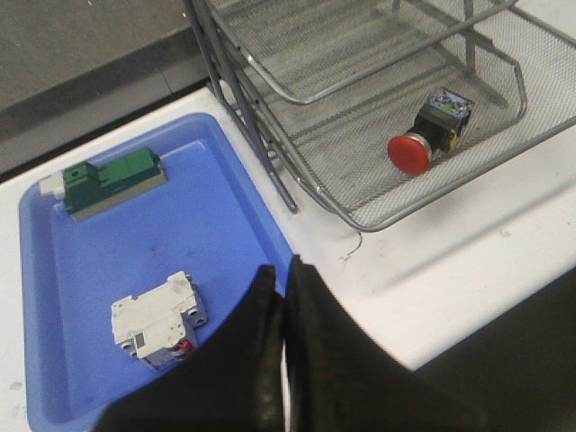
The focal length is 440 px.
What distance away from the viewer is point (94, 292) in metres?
0.47

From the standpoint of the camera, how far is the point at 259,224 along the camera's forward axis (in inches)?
17.98

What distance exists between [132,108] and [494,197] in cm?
49.5

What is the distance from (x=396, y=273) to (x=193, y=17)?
0.35 metres

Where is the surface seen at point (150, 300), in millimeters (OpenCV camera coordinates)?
(-127, 96, 407)

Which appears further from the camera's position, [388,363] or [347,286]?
[347,286]

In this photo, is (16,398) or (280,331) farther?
(16,398)

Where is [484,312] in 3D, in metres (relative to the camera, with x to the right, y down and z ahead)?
(0.167, 0.100, 0.380)

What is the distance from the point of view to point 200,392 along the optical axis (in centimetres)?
6.3

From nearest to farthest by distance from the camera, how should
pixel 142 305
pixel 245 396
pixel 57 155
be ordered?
pixel 245 396 < pixel 142 305 < pixel 57 155

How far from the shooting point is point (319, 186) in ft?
1.14

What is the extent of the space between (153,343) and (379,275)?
8.34 inches

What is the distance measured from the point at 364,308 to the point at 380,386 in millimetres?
351

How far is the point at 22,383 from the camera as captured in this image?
1.381 feet

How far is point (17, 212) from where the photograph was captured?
0.57m

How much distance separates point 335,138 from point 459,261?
0.655 ft

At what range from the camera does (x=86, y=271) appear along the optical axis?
0.49 metres

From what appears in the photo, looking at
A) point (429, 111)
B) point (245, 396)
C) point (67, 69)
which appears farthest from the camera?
point (67, 69)

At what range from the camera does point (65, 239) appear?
1.718 ft

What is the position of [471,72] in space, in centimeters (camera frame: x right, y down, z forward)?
(20.6, -14.0, 50.2)

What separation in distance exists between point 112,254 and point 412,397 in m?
0.48

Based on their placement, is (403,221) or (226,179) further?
(226,179)

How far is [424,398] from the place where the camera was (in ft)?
0.21
